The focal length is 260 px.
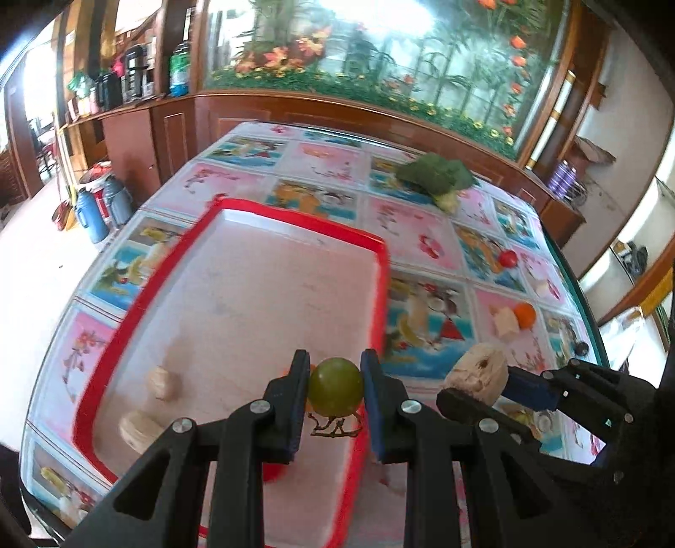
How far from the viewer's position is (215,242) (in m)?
0.257

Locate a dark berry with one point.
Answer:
[582,348]

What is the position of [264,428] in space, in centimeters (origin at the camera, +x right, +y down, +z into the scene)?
(-2.2, 4.4, 7.1)

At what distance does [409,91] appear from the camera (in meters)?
0.922

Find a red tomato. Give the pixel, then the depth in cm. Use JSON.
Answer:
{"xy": [508, 257], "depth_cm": 33.4}

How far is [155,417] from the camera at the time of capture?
142 mm

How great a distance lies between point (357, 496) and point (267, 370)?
119mm

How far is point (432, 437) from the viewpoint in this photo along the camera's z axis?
0.062 m

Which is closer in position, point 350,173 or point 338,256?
point 338,256

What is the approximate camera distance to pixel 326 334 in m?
0.218

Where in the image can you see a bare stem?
(333,428)

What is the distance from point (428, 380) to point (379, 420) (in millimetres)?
158

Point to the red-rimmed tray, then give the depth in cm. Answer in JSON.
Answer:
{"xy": [295, 224], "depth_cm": 27.6}

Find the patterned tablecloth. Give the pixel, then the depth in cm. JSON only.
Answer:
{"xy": [405, 219], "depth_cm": 35.7}

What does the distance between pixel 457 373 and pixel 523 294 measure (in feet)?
0.980

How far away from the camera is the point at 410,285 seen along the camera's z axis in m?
0.277

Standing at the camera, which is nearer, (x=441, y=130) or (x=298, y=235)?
(x=298, y=235)

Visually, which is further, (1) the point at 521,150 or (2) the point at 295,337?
(1) the point at 521,150

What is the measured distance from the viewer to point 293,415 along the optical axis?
0.077m

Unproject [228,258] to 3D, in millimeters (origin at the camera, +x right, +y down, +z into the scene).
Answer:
(-108, -33, 248)

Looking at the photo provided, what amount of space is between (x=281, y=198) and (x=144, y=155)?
1.280 meters

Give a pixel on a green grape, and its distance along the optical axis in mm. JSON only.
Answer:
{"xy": [336, 387], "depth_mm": 100}

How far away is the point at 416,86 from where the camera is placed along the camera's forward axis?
2.960 ft
